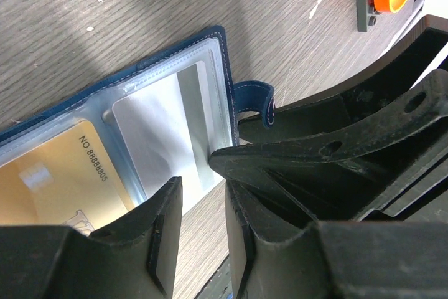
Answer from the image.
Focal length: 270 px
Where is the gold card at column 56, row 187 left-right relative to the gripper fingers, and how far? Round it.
My estimate is 6 cm to the left.
